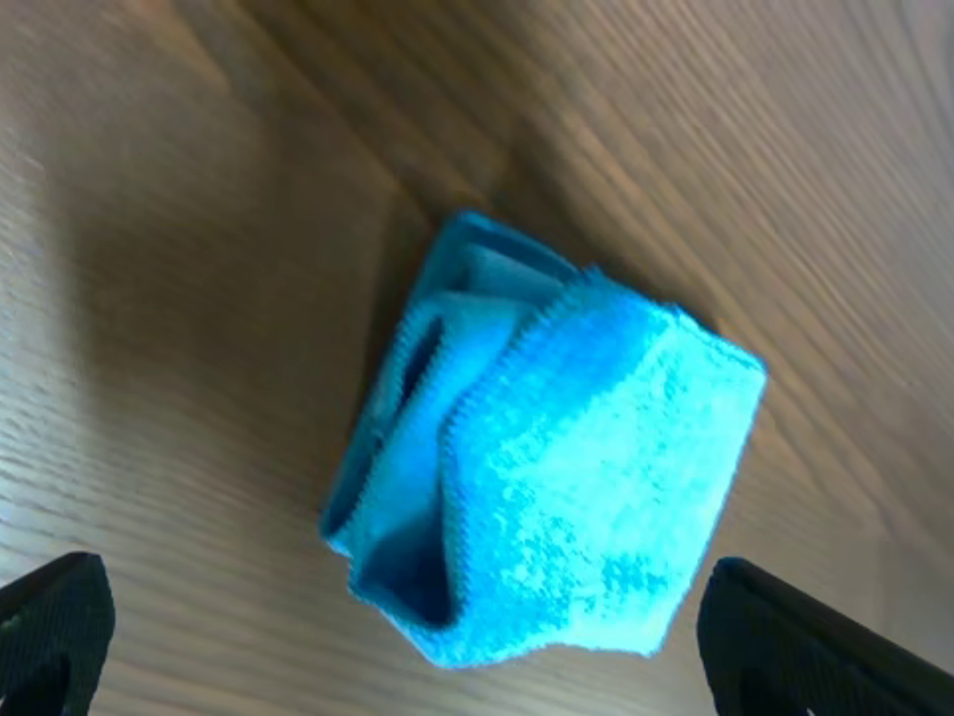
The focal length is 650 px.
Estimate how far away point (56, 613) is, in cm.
8.2
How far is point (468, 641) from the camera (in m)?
0.183
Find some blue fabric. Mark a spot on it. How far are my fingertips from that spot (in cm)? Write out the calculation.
Where the fingertips would meet: at (391, 588), depth: about 9.5 cm
Blue fabric: at (533, 488), depth: about 19.6 cm
Forward = object depth - fingertip depth = 19.6 - 9.5 = 10.1 cm
Right of the fingertips: about 4.2 cm
Down from the fingertips: about 0.5 cm
Distance = sqrt(forward^2 + right^2 + down^2) = sqrt(10.1^2 + 4.2^2 + 0.5^2) = 10.9 cm
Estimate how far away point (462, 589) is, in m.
0.180
